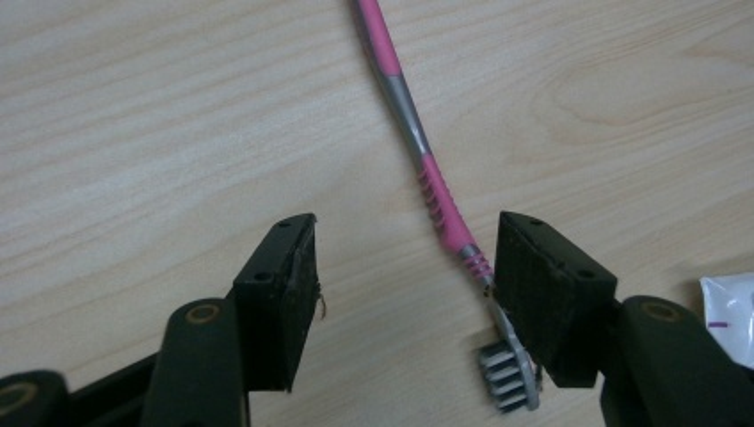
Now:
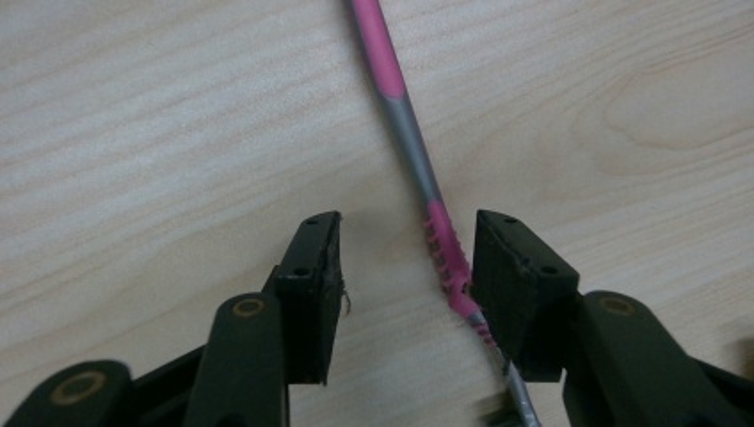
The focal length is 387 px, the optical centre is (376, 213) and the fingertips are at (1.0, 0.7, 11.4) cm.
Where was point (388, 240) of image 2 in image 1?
[390, 193]
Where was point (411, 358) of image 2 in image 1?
[407, 297]
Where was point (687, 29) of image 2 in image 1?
[609, 36]
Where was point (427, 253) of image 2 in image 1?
[424, 204]
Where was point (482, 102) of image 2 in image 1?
[459, 86]
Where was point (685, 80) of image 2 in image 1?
[613, 73]
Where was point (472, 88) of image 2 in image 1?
[451, 75]
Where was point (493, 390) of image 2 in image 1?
[484, 325]
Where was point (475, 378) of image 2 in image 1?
[468, 313]
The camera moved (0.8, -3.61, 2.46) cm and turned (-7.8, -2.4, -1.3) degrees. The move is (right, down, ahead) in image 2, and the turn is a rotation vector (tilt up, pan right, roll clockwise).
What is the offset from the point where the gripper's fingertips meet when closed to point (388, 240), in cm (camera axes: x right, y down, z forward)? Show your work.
Match in image 1: (390, 193)
Lens distortion: small
With the camera's turn undone = (390, 193) rotated by (7.8, 2.4, 1.3) degrees = (408, 140)
Disparity in y = 140 - 240 = -100 px
Pixels from centre = 140 - 213 = -73 px
Depth = (focal length × move down - pixels from centre × move ahead) / disparity = (387 × (-3.61) - (-73) × 2.46) / (-100) = (-1397.07 - (-179.58)) / (-100) = -1217.49 / (-100) = 12.2 cm
Right of the camera = (x - centre x) × depth / focal length = (388 - 376) × 12.2 / 387 = 0.4 cm
Down from the camera = (y - centre y) × depth / focal length = (240 - 213) × 12.2 / 387 = 0.9 cm
From the fingertips = (right, down, depth) - fingertips = (0.4, 0.9, 12.2) - (1.0, 0.7, 11.4) = (-0.6, 0.2, 0.8) cm
Between the fingers? maybe
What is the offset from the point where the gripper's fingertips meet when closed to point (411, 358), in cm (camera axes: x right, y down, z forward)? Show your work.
Match in image 1: (407, 297)
Lens distortion: small
With the camera's turn undone = (407, 297) rotated by (7.8, 2.4, 1.3) degrees = (421, 244)
Disparity in y = 244 - 358 = -114 px
Pixels from centre = 244 - 213 = 31 px
Depth = (focal length × move down - pixels from centre × move ahead) / disparity = (387 × (-3.61) - 31 × 2.46) / (-114) = (-1397.07 - 76.26) / (-114) = -1473.33 / (-114) = 12.9 cm
Right of the camera = (x - centre x) × depth / focal length = (411 - 376) × 12.9 / 387 = 1.2 cm
Down from the camera = (y - centre y) × depth / focal length = (358 - 213) × 12.9 / 387 = 4.8 cm
From the fingertips = (right, down, depth) - fingertips = (1.2, 4.8, 12.9) - (1.0, 0.7, 11.4) = (0.2, 4.1, 1.5) cm
Between the fingers? no
